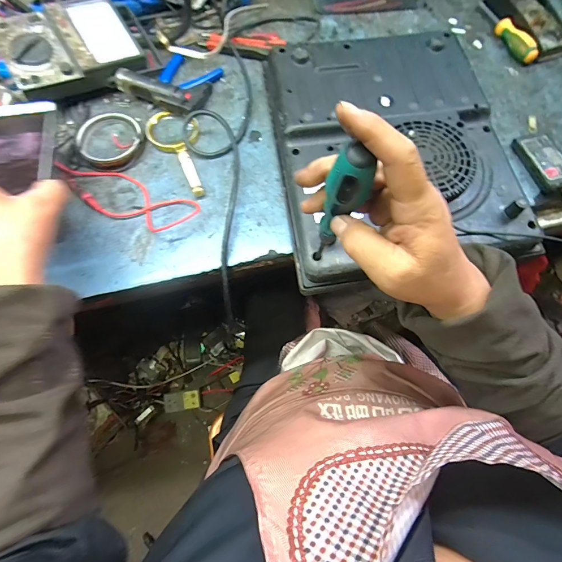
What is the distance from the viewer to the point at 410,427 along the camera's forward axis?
0.877ft

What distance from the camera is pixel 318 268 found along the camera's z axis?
36.5 cm

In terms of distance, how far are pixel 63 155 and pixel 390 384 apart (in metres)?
0.516

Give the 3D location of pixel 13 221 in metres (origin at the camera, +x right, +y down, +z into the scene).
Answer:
(-0.221, -0.050, 0.292)

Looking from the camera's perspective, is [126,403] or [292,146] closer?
[292,146]

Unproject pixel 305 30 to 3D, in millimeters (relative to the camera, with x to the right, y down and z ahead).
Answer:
(42, -424, 551)

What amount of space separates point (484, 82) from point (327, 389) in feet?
1.785

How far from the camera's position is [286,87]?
43.0cm

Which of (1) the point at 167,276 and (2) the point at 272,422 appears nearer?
(2) the point at 272,422

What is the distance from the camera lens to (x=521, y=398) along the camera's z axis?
27.3 cm

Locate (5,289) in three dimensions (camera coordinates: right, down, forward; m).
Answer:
(-0.208, 0.006, 0.268)

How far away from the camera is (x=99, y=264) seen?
1.369 ft

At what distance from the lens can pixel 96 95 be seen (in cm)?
51.0

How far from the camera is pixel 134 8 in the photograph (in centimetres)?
53.0

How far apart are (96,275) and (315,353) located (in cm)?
31.2

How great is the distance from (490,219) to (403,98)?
0.643 ft

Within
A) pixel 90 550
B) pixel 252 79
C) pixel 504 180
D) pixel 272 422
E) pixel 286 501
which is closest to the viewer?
pixel 286 501

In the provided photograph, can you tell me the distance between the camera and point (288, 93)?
42.9 centimetres

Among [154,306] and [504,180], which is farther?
[154,306]

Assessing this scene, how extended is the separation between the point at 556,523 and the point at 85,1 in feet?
2.453

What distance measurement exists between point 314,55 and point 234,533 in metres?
0.524

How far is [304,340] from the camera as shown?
540 mm

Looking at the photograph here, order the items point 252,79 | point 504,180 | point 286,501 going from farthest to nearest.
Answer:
point 252,79 → point 504,180 → point 286,501
